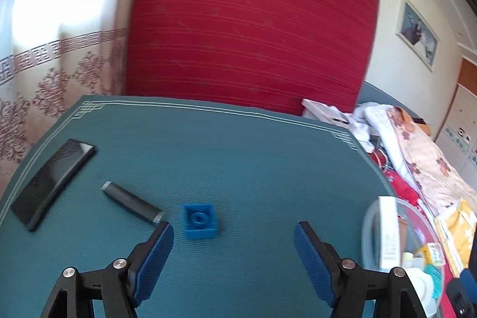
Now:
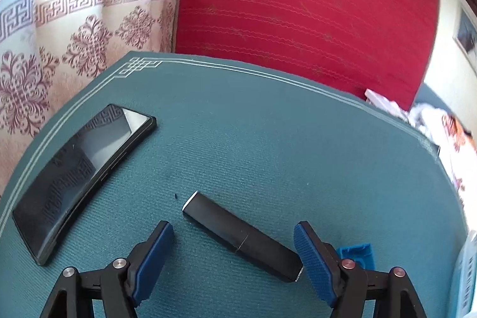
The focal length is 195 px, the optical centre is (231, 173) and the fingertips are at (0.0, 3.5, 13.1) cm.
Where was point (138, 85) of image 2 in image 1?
[89, 124]
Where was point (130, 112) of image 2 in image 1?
[85, 145]
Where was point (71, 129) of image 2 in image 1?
[45, 158]
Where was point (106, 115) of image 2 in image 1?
[68, 148]
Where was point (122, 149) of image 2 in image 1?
[73, 170]
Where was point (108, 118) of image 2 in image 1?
[69, 150]
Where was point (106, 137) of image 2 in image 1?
[67, 163]
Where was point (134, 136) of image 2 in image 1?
[81, 160]
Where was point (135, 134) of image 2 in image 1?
[82, 159]
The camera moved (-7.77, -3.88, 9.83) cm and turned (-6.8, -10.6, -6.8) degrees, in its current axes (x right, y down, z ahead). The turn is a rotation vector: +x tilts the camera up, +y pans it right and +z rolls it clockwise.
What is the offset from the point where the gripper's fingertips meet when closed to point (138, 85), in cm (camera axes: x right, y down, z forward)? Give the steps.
In image 1: (89, 124)
Lens distortion: too large to triangulate
Depth ≈ 22.7 cm
Right of the camera ≈ -12.8 cm
Down from the camera ≈ -12.1 cm
From the fingertips = (right, down, depth) − fingertips = (-12.8, -12.1, 22.7) − (0.0, 3.5, 13.1) = (-12.8, -15.6, 9.6) cm
Between the fingers? no
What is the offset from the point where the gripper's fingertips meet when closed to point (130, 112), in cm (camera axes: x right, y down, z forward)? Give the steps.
In image 1: (85, 145)
Lens distortion: too large to triangulate
Depth ≈ 16.9 cm
Right of the camera ≈ -10.1 cm
Down from the camera ≈ -6.0 cm
From the fingertips = (right, down, depth) − fingertips = (-10.1, -6.0, 16.9) − (0.0, 3.5, 13.1) = (-10.1, -9.5, 3.8) cm
Between the fingers? no
